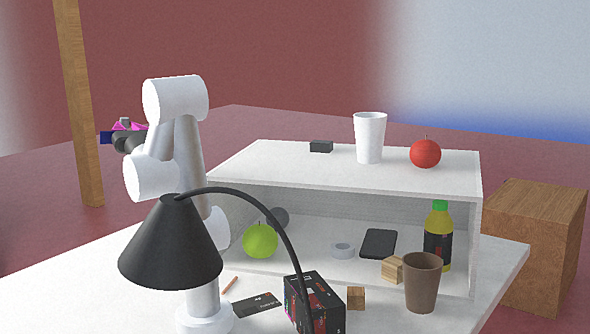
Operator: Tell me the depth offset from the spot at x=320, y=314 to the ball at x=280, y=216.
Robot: 41 cm
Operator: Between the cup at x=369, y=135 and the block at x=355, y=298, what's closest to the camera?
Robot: the block
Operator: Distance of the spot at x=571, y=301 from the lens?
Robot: 235 cm
